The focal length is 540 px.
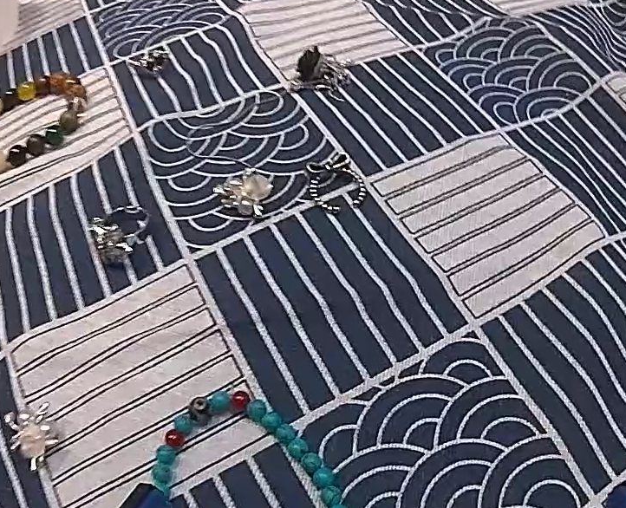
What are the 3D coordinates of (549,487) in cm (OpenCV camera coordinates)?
(7.1, 7.0, 13.9)

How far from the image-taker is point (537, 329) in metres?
0.17

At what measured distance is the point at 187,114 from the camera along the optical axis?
0.23 meters

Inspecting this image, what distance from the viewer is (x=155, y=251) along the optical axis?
0.19 m

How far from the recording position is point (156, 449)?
0.14m

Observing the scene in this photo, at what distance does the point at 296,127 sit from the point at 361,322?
3.80 inches

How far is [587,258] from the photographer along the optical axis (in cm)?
18.5

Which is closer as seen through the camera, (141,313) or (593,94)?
(141,313)

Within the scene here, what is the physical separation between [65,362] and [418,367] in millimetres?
118

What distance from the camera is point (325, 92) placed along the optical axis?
0.792 ft

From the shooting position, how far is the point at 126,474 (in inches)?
5.68

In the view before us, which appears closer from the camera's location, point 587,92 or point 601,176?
point 601,176

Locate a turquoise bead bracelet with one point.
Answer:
[257, 505]

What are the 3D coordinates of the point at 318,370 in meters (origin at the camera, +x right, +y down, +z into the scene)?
(0.002, 0.036, 0.163)

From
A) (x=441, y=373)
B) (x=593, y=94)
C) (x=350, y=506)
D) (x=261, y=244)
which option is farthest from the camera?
(x=593, y=94)

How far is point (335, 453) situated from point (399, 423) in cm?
2.1

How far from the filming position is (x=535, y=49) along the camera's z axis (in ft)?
0.85

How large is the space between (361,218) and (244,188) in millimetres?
45
